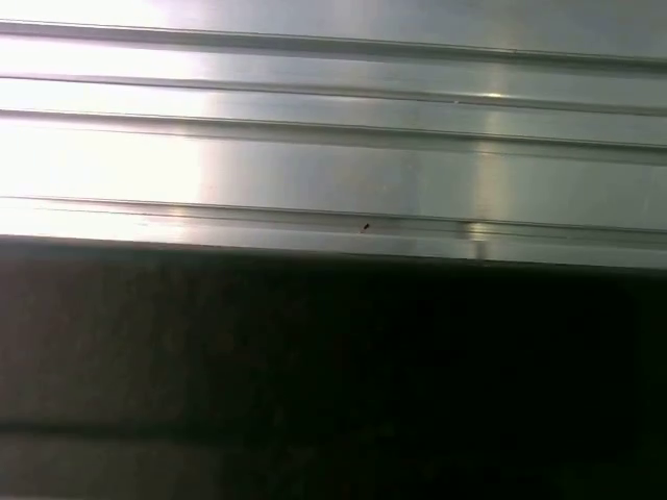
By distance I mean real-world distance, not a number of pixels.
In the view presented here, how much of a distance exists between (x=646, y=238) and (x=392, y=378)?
0.141 metres

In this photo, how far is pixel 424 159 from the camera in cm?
19.2

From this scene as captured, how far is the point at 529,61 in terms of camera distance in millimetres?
187

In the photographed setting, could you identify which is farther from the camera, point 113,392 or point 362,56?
point 362,56

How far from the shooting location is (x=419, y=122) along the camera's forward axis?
0.621 ft

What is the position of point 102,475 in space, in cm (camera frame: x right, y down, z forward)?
(-9.2, 8.8, 16.4)

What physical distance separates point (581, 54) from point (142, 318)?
220mm

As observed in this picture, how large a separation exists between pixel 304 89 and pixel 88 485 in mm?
191

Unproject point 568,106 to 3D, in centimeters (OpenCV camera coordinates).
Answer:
(11.0, -6.9, 19.0)

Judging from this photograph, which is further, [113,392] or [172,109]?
[172,109]

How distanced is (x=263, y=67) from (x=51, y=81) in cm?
9.6

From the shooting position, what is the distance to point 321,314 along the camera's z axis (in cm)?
15.3

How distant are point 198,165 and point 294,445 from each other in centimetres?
12.7

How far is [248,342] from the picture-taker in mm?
155

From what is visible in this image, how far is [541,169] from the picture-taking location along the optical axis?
0.634ft

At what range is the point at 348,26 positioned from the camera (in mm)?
184

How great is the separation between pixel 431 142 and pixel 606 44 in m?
0.090

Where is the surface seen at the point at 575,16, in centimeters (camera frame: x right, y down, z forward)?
(11.1, -10.9, 18.5)

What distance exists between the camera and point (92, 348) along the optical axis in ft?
0.509

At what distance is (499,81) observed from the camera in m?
0.188

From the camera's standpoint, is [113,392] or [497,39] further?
[497,39]
